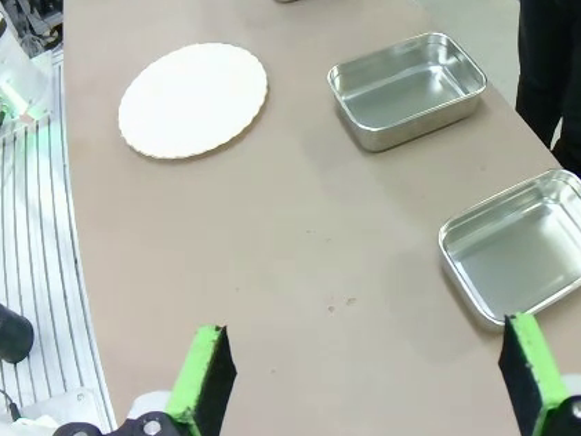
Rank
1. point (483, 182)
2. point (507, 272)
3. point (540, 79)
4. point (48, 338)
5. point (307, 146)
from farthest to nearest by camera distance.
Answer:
point (540, 79) → point (48, 338) → point (307, 146) → point (483, 182) → point (507, 272)

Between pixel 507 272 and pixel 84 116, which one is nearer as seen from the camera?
pixel 507 272

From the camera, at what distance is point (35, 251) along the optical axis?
0.80 meters

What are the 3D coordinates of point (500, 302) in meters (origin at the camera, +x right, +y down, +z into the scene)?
(0.218, 0.091, 0.486)

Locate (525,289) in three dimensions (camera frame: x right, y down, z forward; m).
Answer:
(0.248, 0.078, 0.487)

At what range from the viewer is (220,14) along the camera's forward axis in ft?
2.64

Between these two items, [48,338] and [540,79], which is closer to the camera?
[48,338]

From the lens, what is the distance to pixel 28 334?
70.1cm

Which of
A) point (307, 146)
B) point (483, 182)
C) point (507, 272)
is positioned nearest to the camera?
point (507, 272)

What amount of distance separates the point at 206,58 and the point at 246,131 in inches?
6.54

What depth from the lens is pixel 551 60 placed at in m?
0.99

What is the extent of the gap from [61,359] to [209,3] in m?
0.65

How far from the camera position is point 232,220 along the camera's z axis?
1.929ft

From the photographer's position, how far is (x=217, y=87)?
0.70 metres

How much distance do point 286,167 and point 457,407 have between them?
13.54 inches

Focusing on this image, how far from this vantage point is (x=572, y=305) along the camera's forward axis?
0.47m

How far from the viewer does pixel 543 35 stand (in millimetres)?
945

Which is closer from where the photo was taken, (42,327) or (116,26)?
(42,327)

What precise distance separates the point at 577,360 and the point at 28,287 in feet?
2.64

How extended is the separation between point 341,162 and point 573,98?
670 millimetres

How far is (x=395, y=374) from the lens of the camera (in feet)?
1.54

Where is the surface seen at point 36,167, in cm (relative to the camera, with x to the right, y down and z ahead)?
(-50.4, -9.3, 89.7)

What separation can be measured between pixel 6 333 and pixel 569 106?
3.836ft
